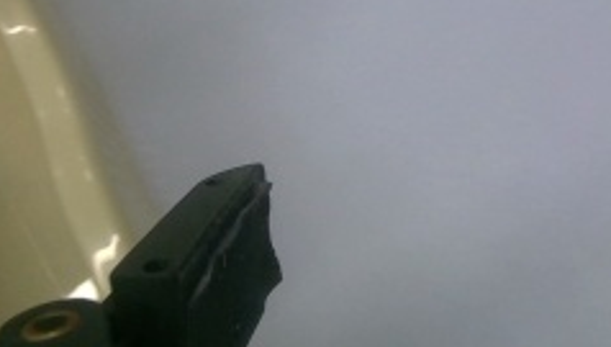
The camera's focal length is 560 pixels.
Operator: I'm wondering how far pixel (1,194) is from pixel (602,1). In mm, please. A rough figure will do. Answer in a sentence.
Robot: It's about 344 mm.
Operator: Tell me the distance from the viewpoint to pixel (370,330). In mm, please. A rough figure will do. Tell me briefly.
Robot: Looks like 281 mm.
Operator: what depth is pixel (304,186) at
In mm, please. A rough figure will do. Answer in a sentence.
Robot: Pixel (304,186) sits about 292 mm away.
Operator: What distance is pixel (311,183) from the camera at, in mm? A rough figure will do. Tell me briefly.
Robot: About 292 mm from the camera.
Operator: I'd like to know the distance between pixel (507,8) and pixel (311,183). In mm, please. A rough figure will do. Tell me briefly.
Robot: Around 156 mm, point to point.
